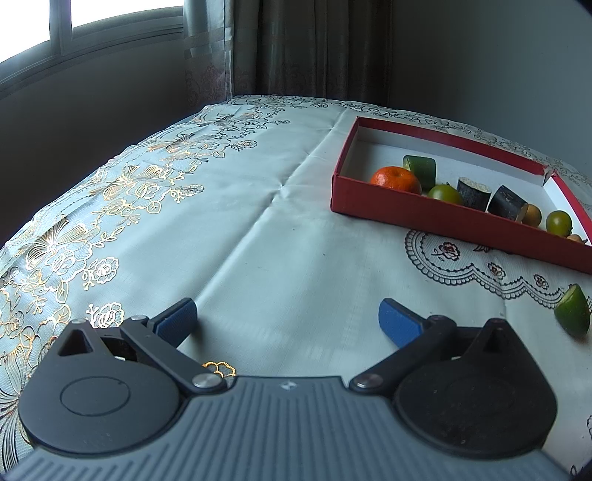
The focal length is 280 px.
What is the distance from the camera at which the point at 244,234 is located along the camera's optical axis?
206 mm

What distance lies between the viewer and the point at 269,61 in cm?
62.4

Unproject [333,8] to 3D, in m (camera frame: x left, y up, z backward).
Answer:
(-0.144, 0.736, -0.661)

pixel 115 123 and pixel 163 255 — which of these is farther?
pixel 115 123

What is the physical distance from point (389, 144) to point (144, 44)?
0.693 m

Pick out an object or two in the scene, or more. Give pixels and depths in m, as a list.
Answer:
- red box (437, 218): 0.193 m

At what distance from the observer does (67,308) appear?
0.463 feet

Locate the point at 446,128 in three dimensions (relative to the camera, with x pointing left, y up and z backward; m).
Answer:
(-0.307, 0.209, -0.444)

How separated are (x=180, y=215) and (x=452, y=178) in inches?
11.64

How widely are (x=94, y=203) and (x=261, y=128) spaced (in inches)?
10.21

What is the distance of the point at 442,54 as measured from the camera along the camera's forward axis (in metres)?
0.843

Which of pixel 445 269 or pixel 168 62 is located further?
pixel 168 62

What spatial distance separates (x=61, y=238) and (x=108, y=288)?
10.5 cm

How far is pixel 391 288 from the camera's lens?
16.5 cm

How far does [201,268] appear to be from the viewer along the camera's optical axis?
179 millimetres

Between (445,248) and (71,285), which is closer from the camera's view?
(71,285)

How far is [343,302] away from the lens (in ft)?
0.518

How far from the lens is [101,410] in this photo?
0.042 m
